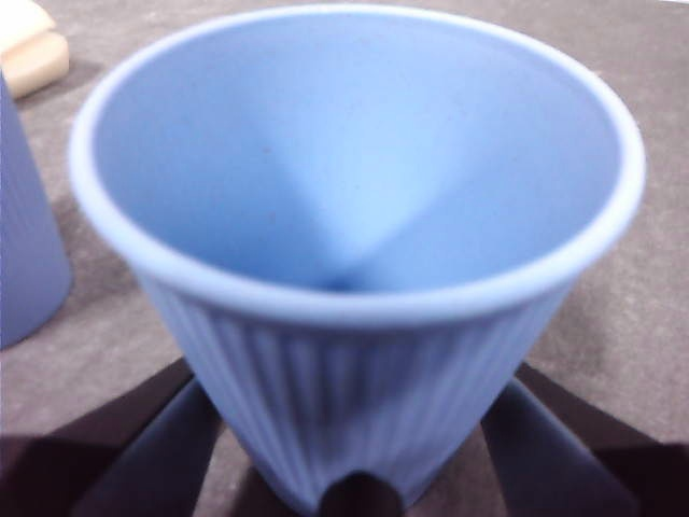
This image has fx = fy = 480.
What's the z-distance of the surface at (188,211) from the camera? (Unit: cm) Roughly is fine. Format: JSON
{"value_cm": 9}
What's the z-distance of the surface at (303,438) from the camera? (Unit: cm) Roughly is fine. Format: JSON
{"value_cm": 7}
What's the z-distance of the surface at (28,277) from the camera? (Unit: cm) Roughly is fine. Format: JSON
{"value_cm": 16}
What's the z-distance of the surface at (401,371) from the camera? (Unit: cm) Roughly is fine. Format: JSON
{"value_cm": 6}
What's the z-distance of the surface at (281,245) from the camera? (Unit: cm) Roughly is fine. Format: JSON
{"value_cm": 12}
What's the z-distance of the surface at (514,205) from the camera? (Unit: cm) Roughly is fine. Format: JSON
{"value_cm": 9}
